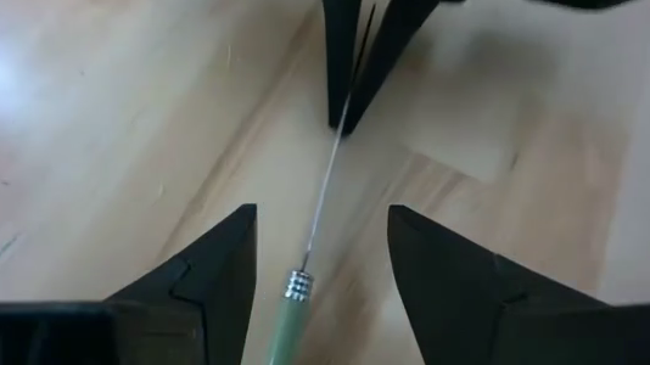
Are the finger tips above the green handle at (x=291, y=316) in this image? Yep
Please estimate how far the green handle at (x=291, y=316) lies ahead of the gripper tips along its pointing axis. 1.1 centimetres
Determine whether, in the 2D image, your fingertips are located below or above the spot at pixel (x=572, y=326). Above
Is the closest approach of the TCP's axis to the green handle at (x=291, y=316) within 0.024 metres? Nope
